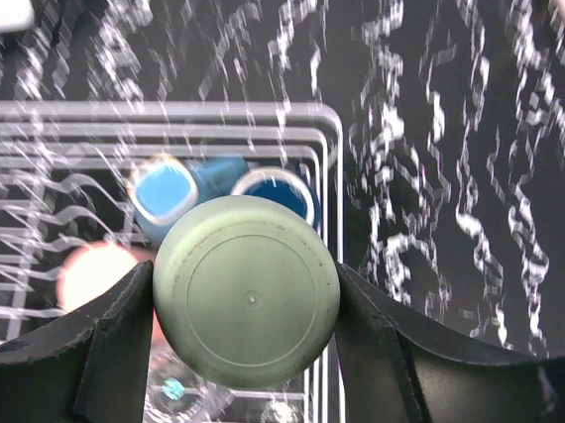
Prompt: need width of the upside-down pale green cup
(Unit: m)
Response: 0.057 m

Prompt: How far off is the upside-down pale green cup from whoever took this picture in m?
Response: 0.113 m

